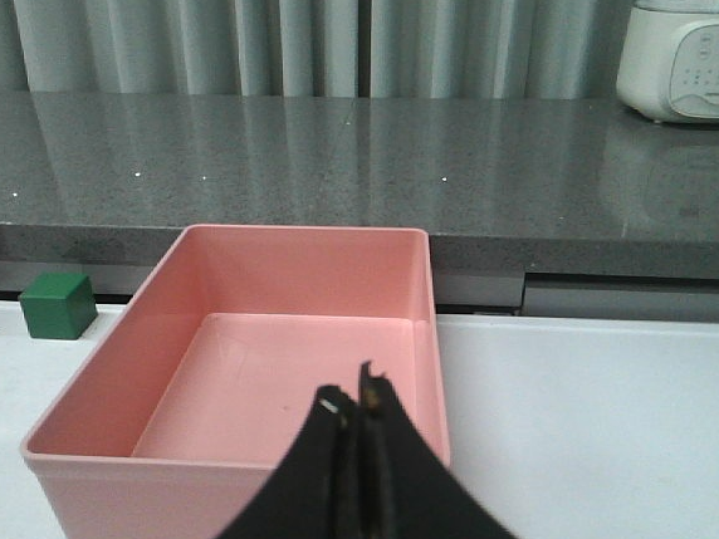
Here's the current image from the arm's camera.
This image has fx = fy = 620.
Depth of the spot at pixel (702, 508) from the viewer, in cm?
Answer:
Maybe 43.9 cm.
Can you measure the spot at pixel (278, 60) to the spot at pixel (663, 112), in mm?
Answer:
They're about 681 mm apart.
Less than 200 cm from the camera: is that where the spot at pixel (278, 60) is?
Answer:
yes
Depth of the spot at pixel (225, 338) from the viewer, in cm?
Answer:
Somewhere near 60.8 cm.
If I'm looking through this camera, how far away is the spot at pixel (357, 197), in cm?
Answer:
It's 70.7 cm away.
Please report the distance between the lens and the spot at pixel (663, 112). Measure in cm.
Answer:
Estimated at 95.7 cm.
